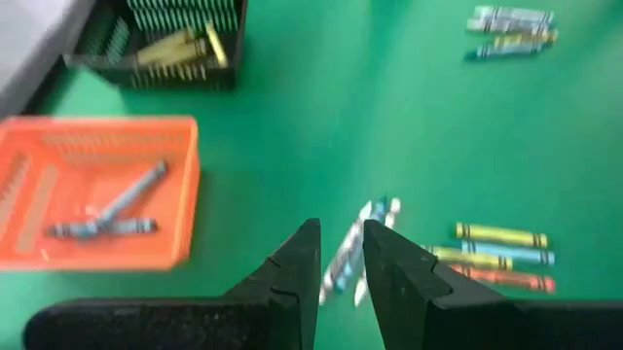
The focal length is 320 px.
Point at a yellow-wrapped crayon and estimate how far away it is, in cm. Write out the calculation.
Location: (470, 231)
Opposite edges: (457, 230), (547, 240)
Span in the image = √((547 - 457)² + (240 - 230)²) = 91 px
Real span ≈ 7.7 cm
Distance = focal length × real span / span in the image = 320 × 7.7 / 91 = 27.1 cm
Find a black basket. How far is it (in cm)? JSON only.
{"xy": [128, 23], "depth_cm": 34.8}
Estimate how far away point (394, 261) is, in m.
0.073
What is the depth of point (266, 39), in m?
0.361
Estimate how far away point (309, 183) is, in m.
0.291
